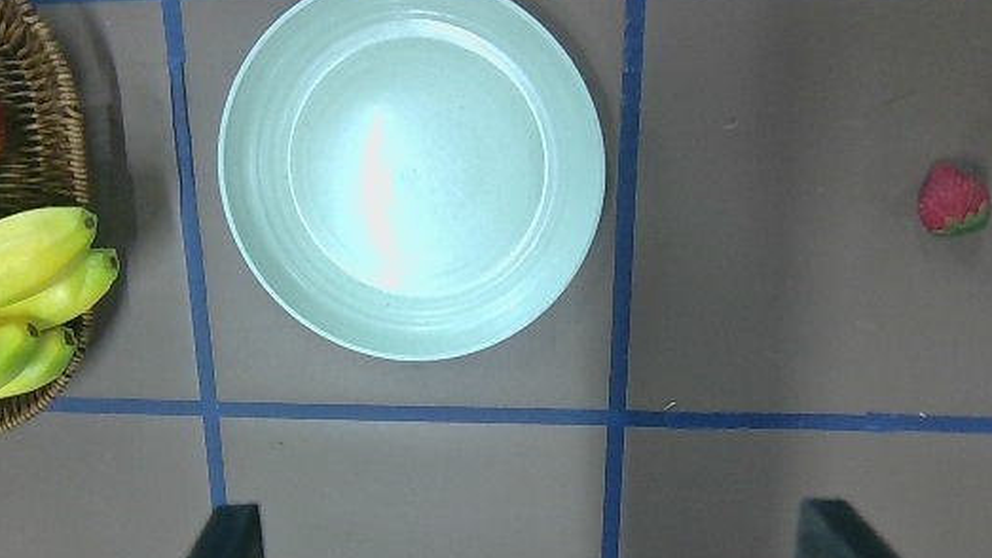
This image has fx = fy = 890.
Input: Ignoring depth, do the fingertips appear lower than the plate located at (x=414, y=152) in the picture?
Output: yes
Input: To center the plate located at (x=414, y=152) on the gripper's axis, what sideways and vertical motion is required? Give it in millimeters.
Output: left by 46, up by 52
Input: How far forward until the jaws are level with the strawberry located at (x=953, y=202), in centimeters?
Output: 29.0
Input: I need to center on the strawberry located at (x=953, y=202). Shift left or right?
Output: right
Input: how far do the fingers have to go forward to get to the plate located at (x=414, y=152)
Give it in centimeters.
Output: 32.4
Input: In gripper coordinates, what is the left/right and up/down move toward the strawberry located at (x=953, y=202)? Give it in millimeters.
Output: right by 220, up by 30
